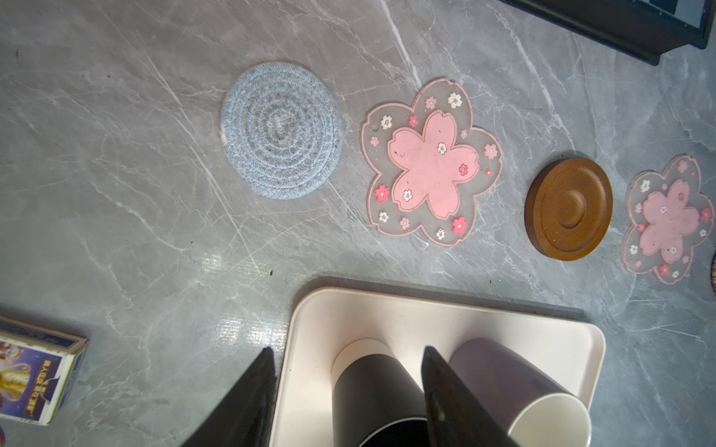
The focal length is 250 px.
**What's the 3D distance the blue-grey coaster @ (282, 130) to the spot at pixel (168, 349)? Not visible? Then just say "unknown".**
Roughly 20.9 cm.

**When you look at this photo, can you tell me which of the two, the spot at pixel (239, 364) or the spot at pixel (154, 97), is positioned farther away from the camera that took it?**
The more distant is the spot at pixel (239, 364).

